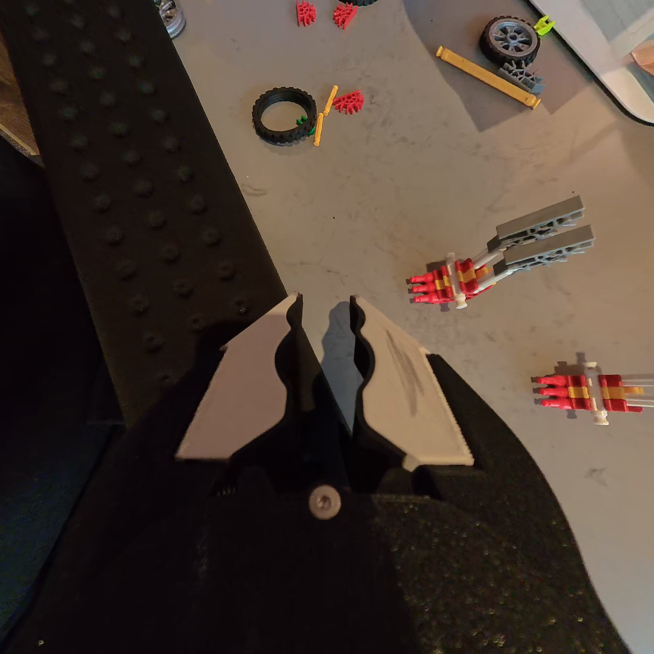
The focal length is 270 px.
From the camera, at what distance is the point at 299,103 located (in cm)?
19.8

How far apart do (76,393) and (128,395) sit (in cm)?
6.1

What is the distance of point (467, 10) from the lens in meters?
0.227

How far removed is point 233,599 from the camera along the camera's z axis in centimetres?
4.0

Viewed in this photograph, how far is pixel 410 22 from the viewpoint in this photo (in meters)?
0.221

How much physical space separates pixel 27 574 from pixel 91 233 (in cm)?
19.7

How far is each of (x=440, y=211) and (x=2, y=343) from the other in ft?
0.879

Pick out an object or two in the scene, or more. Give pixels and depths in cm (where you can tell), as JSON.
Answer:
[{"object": "red-and-grey rod assembly", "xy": [495, 262]}, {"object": "black studded mat", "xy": [134, 170], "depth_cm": 15.8}, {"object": "grey marbled bench", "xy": [354, 212], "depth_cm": 18.4}]

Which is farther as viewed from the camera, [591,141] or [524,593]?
[591,141]

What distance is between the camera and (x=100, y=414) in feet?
0.553

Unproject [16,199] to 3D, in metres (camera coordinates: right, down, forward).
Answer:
(-0.196, -0.080, 0.174)

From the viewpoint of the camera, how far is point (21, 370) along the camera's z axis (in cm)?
14.9

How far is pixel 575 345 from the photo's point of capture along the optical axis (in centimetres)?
17.1

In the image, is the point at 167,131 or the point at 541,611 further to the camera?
the point at 167,131

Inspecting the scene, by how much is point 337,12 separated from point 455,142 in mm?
142

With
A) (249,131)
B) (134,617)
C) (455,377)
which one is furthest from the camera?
(249,131)

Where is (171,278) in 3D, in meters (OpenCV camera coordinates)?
(-0.083, -0.026, 0.146)

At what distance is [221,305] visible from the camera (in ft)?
0.473
